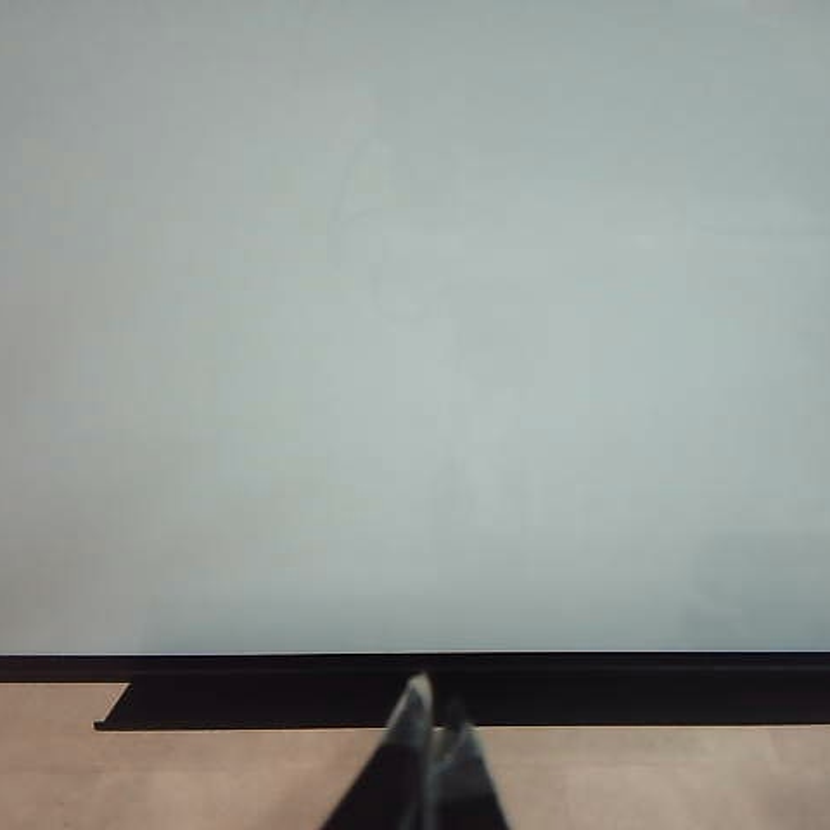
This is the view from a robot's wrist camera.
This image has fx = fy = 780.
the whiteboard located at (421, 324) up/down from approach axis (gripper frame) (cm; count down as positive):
10.7
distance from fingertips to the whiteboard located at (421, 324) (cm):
40.8
